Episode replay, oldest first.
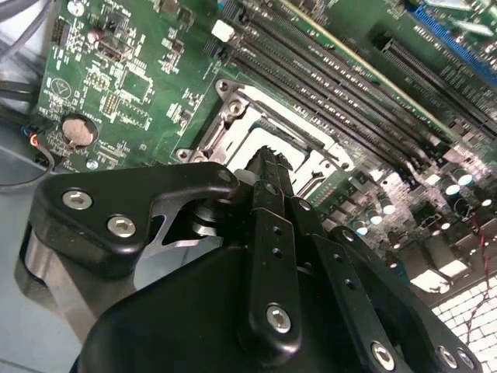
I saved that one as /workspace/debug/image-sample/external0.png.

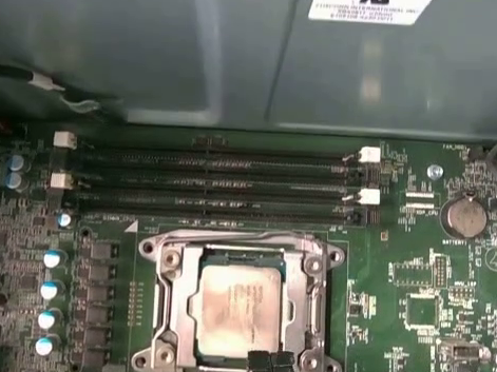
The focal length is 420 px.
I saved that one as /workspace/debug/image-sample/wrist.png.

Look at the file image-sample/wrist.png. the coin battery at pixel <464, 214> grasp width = 2.3 centimetres
